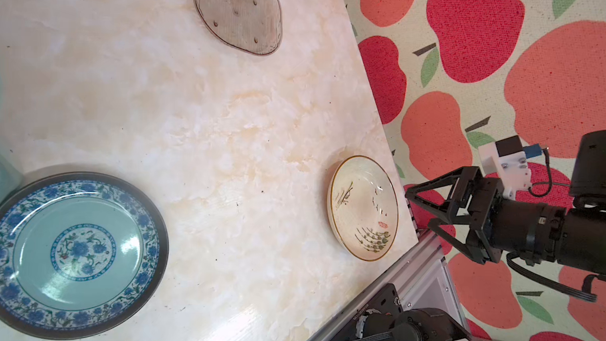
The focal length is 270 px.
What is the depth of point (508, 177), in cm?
34.4
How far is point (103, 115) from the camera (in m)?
0.304
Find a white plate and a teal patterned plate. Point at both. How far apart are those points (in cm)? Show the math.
White plate: pixel (363, 213), depth ≈ 51.7 cm
Teal patterned plate: pixel (70, 261), depth ≈ 26.9 cm
Gap across the image ≈ 36.7 cm
Depth gap = 51.7 - 26.9 = 24.8 cm
Distance = sqrt(gap across the image^2 + depth gap^2) = sqrt(36.7^2 + 24.8^2) = 44.3 cm
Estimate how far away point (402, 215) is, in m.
0.587
